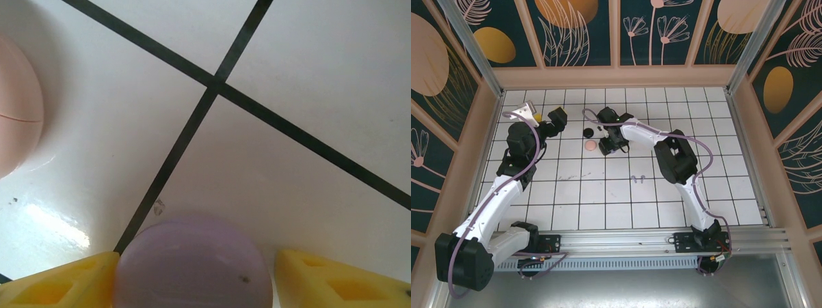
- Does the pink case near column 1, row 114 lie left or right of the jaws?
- left
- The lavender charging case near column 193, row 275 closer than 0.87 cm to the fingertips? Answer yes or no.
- no
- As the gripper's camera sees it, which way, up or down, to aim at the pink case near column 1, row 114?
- up
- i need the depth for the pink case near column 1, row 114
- 7.2 cm
